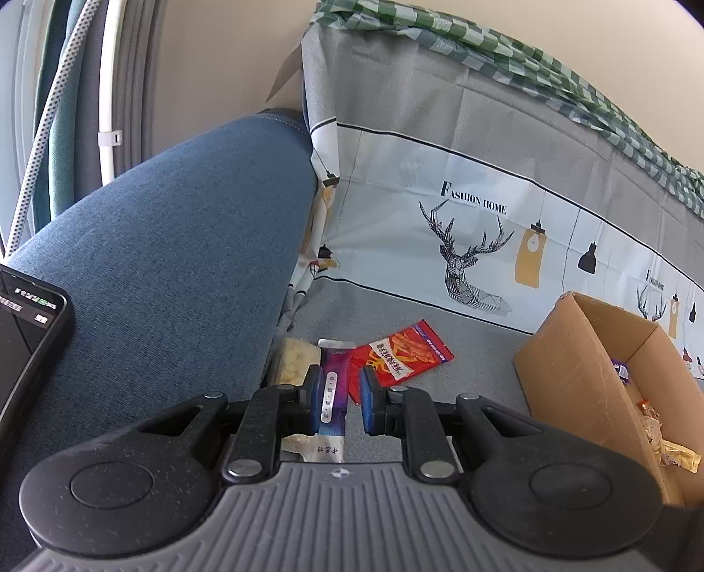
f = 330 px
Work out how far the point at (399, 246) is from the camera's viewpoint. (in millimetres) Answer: Approximately 526 millimetres.
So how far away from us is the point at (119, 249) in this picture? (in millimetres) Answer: Roughly 136 millimetres from the viewpoint.
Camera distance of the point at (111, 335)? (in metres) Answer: Approximately 0.107 metres.
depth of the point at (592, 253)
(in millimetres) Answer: It's roughly 557 millimetres from the lens.
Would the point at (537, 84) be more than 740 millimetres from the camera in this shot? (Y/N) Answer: N
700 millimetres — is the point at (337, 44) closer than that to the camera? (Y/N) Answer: Y
